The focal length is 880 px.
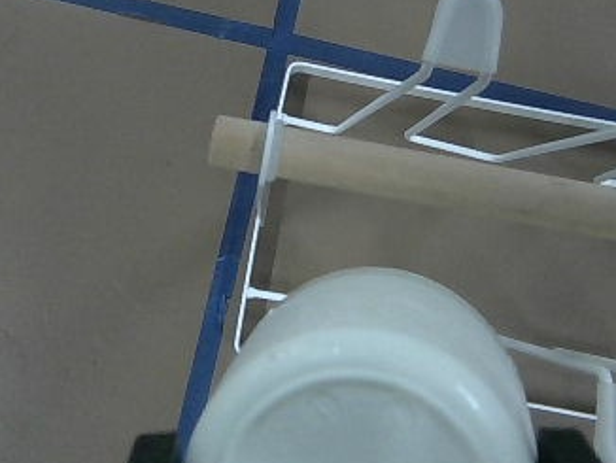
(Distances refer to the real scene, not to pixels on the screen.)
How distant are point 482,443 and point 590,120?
28.7 centimetres

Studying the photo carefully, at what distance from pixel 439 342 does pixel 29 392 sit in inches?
11.04

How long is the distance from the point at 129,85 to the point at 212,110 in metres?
0.04

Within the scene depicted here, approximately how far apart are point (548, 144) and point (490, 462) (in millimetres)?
285

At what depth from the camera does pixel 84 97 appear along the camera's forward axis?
39.4 centimetres

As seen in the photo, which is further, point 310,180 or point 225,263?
point 225,263

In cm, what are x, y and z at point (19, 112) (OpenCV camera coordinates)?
(-13.0, -5.4, 39.2)

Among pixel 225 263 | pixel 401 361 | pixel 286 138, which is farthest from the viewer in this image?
pixel 225 263

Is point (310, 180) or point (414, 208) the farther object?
point (414, 208)

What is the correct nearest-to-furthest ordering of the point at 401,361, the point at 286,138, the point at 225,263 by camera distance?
the point at 401,361 < the point at 286,138 < the point at 225,263

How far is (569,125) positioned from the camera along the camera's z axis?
0.40m

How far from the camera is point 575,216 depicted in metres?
0.22

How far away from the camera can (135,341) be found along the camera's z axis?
38.8 cm

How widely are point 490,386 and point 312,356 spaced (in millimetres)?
30

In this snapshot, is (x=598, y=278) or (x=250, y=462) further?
(x=598, y=278)

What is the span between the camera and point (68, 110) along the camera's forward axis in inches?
15.48

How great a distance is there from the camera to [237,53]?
39.8 centimetres

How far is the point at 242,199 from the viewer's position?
39.3 centimetres

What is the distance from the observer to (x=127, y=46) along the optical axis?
0.40 m

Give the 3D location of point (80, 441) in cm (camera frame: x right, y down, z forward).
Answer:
(-9.8, 9.0, 38.4)

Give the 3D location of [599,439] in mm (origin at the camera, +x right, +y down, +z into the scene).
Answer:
(77, 55, 240)

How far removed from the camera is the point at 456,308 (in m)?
0.17

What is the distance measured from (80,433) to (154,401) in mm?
34
